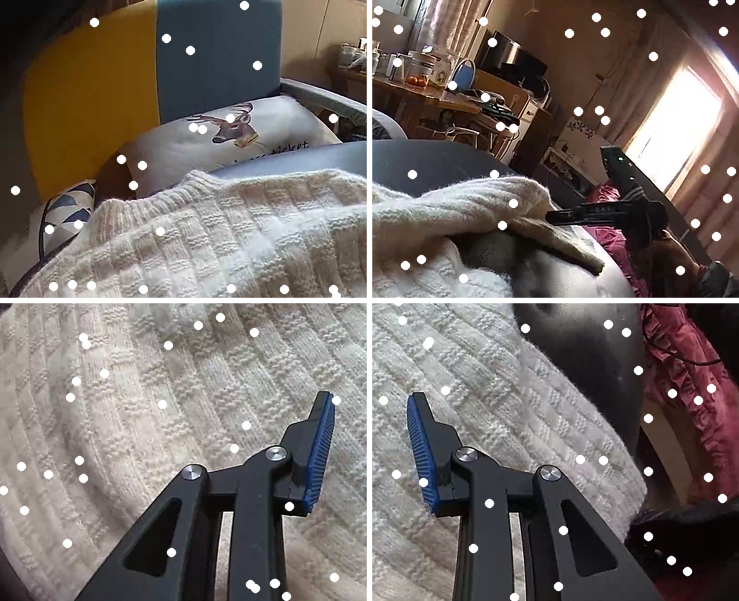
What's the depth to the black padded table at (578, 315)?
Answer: 25.9 centimeters from the camera.
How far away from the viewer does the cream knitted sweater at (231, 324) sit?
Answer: Approximately 15.5 centimeters.
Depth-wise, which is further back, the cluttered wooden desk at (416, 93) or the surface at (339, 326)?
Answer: It would be the cluttered wooden desk at (416, 93).
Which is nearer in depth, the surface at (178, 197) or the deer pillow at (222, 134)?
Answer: Closer: the surface at (178, 197)
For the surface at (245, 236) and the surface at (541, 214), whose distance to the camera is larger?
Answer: The surface at (541, 214) is further away.
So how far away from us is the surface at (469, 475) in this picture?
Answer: It's about 6.9 centimeters away.
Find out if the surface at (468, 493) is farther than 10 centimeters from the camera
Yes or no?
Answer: no
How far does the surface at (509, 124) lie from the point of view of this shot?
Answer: It's 124.2 centimeters away.
